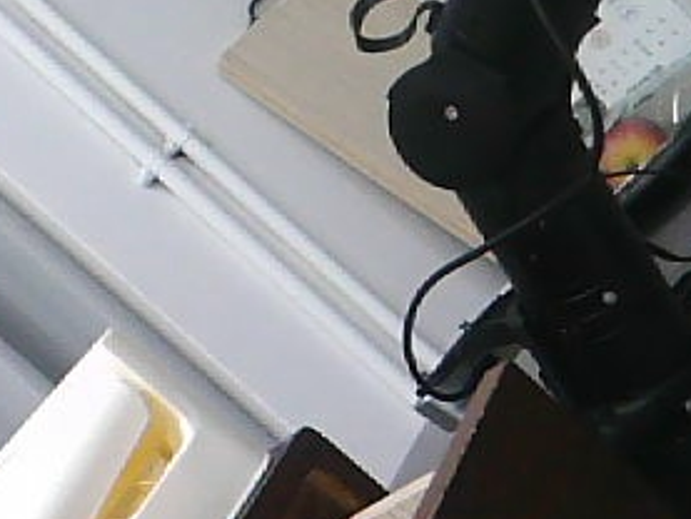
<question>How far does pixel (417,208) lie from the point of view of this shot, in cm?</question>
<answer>134.7</answer>
